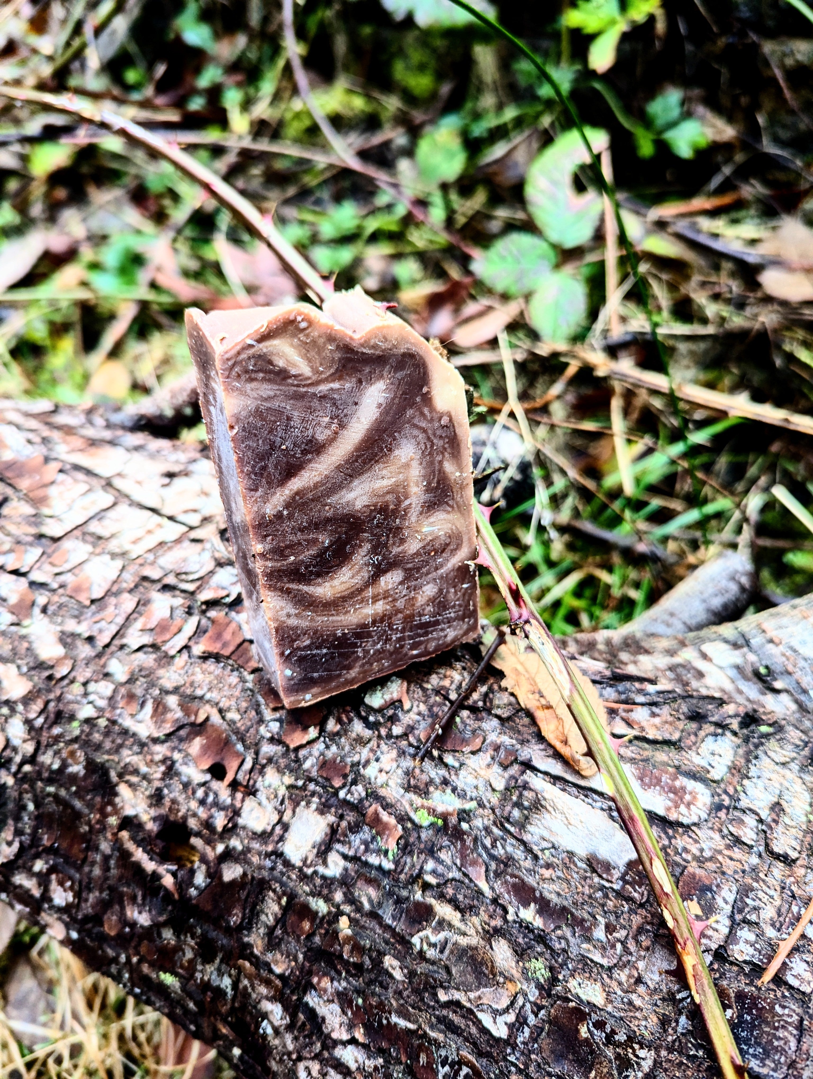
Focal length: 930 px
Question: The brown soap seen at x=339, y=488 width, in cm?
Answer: Looks like 5.1 cm.

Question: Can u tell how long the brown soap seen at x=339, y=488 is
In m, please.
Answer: 0.078 m, roughly.

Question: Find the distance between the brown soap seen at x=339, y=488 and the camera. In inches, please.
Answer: Somewhere near 7.4 in.

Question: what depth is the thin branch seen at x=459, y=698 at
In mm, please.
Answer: 206 mm.

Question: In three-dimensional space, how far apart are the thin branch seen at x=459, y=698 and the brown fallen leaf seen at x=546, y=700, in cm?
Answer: Around 1.9 cm.

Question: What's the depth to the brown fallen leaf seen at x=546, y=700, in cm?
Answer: Looks like 20.4 cm.

